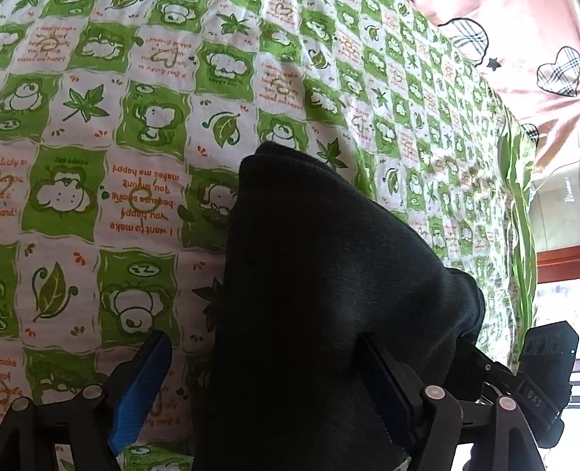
nearer the camera? the spot at pixel (x=84, y=223) or the spot at pixel (x=294, y=84)
Options: the spot at pixel (x=84, y=223) | the spot at pixel (x=294, y=84)
-> the spot at pixel (x=84, y=223)
What's the range from the camera to the spot at pixel (x=432, y=59)?
Options: 101.6 centimeters | 57.9 centimeters | 33.0 centimeters
-> 33.0 centimeters
Depth-wise, the spot at pixel (x=427, y=303) or the spot at pixel (x=290, y=115): which comes first?
Options: the spot at pixel (x=290, y=115) | the spot at pixel (x=427, y=303)
-> the spot at pixel (x=427, y=303)
